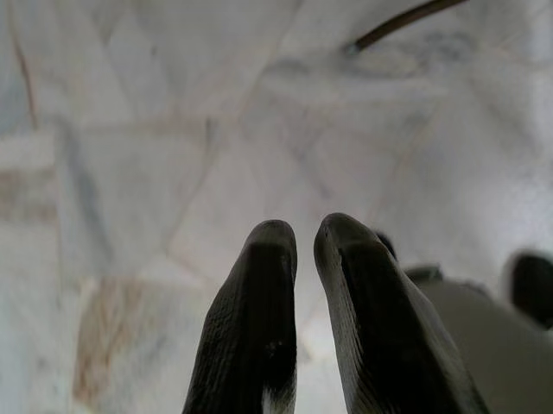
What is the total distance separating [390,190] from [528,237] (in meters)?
0.251

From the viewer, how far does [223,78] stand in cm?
74.7

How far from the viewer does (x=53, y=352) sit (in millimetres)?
792

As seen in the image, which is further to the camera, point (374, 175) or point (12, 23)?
point (12, 23)

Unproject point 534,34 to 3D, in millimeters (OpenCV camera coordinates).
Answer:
(456, -310, 624)

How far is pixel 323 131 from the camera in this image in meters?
0.675

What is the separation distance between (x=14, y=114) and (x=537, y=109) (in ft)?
3.725

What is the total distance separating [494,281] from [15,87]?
1141 mm

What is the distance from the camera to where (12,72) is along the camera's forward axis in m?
0.854

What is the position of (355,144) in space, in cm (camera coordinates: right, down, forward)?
(14.4, -11.9, 66.5)

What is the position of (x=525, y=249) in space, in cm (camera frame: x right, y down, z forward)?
(43.6, 7.6, 61.7)

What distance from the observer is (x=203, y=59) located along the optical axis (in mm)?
776

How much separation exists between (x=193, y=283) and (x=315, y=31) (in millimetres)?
561

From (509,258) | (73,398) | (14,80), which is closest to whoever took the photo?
(509,258)

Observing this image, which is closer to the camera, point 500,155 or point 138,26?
point 500,155

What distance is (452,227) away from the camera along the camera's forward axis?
2.092 ft

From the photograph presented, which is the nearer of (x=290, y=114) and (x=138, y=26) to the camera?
(x=290, y=114)

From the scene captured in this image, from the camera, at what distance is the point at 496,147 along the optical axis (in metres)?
0.629

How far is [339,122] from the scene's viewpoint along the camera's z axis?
2.200 feet

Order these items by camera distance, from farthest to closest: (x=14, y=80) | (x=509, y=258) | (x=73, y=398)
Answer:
(x=14, y=80)
(x=73, y=398)
(x=509, y=258)

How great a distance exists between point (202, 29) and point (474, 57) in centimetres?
57.0

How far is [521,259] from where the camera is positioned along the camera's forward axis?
2.029 ft

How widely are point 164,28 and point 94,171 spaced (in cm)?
37.4
